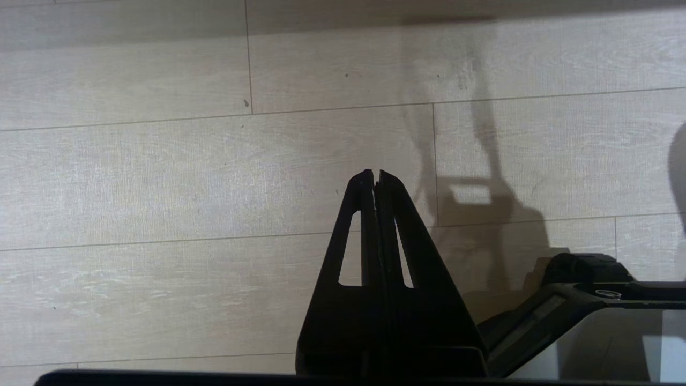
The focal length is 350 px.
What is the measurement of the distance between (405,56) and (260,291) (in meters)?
0.44

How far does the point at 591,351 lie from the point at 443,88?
15.60 inches

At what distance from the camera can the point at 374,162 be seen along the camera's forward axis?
55.7 cm

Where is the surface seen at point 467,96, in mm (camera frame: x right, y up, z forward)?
(193, 158, 549)

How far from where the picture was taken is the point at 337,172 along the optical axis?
55.9 centimetres

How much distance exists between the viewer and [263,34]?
550 mm

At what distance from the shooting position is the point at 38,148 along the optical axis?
0.56m

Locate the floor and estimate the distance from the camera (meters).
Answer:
[161,176], 0.564 meters

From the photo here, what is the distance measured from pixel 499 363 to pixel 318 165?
1.186 ft

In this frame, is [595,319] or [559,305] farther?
[559,305]

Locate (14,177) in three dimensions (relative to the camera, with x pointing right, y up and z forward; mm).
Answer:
(-546, 30, 569)

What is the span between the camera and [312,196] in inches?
22.09

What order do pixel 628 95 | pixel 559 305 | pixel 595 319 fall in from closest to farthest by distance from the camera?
1. pixel 595 319
2. pixel 559 305
3. pixel 628 95

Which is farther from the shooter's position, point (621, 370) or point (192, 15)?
point (192, 15)

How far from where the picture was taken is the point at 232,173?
1.842 feet

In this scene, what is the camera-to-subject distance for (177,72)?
1.821ft

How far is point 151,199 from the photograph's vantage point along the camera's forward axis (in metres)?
0.57

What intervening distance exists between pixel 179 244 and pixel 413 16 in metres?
0.52
